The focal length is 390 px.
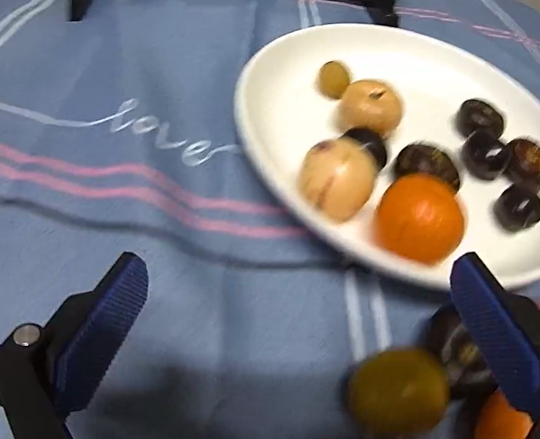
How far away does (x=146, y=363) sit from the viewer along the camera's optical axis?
15.2 cm

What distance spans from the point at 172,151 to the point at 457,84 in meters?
0.248

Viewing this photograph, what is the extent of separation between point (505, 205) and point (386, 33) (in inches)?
7.53

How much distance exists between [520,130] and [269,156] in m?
0.218

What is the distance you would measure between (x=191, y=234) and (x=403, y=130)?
16.8 centimetres

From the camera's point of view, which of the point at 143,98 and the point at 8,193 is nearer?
the point at 8,193

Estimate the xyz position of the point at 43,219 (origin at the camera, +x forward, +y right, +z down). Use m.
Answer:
(0.180, -0.119, 0.005)

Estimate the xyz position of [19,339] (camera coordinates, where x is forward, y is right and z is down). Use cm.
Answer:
(7.0, -5.5, 2.9)

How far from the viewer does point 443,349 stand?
0.155 meters

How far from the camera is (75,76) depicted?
0.839 ft

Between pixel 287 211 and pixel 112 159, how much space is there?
10.2 centimetres

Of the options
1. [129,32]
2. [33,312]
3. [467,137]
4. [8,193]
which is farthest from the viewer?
[129,32]

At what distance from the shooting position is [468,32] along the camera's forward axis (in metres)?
0.391

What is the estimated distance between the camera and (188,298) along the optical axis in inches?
6.74

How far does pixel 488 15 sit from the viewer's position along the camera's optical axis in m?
0.435

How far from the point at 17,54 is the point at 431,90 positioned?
1.177 feet

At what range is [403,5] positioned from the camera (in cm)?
41.5

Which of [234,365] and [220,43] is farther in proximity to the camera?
[220,43]

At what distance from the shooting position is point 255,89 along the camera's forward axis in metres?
0.238

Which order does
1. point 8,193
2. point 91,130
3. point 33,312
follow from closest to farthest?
point 33,312 < point 8,193 < point 91,130

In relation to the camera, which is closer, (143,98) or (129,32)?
(143,98)

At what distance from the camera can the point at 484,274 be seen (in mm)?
94

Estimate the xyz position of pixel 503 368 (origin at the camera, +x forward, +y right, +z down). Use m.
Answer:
(0.077, 0.054, 0.039)
